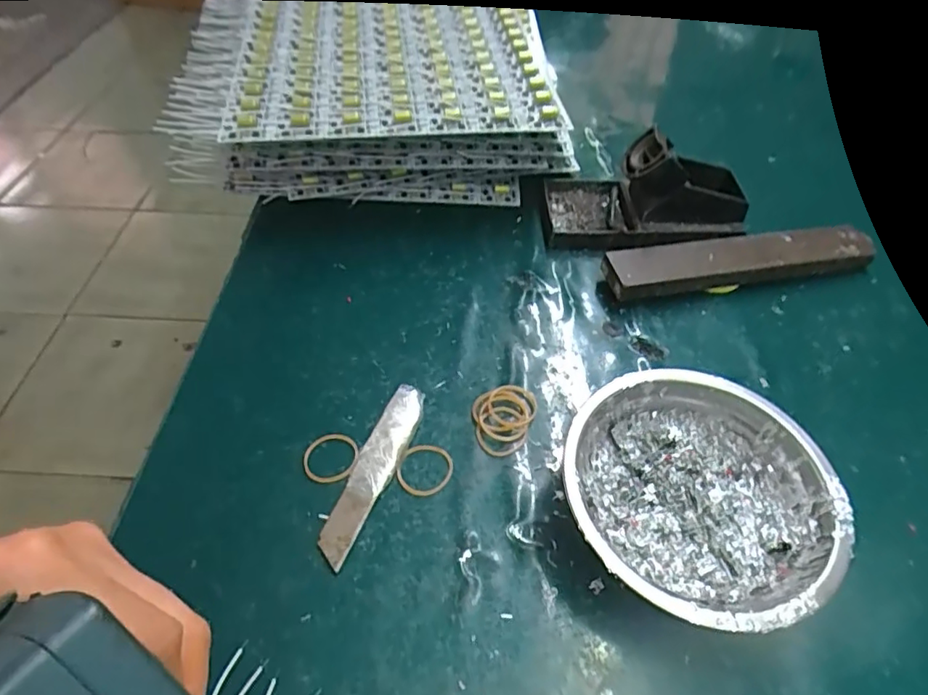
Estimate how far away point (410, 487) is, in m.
0.306
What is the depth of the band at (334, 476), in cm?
31.2
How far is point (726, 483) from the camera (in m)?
0.258
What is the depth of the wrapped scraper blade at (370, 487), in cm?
30.5
